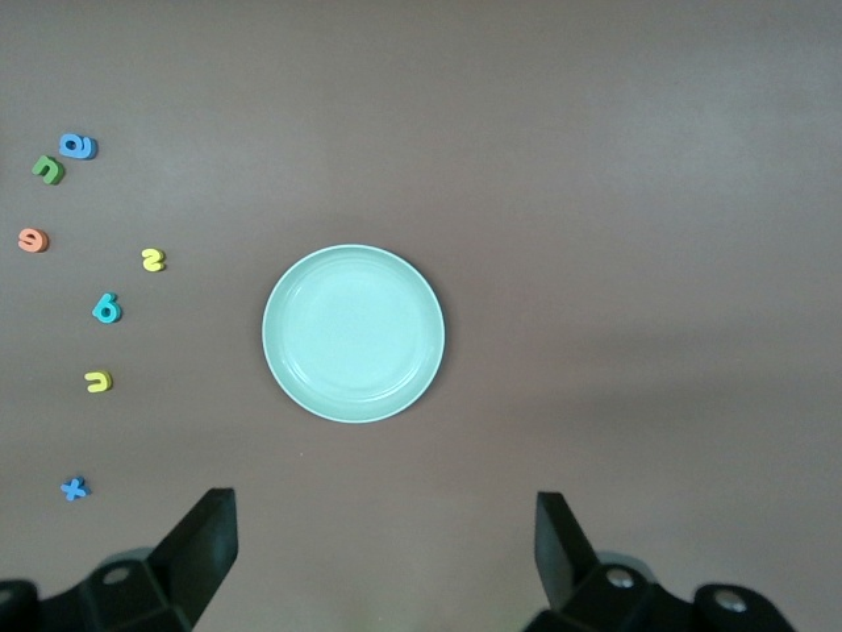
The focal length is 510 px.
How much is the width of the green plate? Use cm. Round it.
20
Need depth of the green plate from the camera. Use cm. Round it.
57
